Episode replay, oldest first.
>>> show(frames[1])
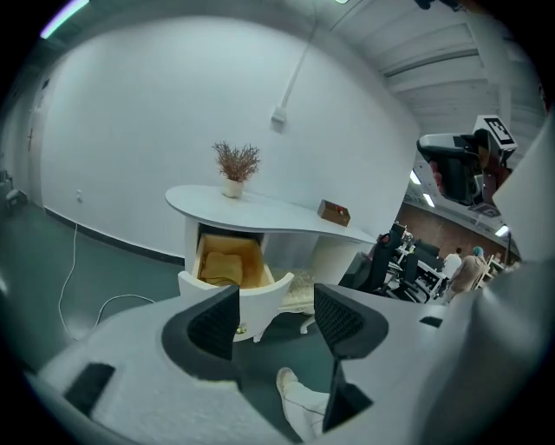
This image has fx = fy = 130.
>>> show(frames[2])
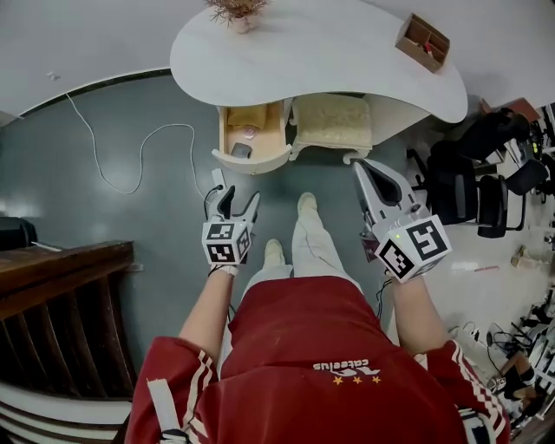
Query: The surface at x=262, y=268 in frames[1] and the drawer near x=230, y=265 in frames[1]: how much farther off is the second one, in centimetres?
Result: About 7.1 cm.
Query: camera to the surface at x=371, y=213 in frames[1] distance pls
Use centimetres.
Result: About 132.1 cm.
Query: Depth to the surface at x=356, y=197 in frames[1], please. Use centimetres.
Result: About 117.7 cm.
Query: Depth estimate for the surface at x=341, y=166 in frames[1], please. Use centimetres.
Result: About 102.0 cm.
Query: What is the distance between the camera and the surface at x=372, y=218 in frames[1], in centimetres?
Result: About 135.6 cm.
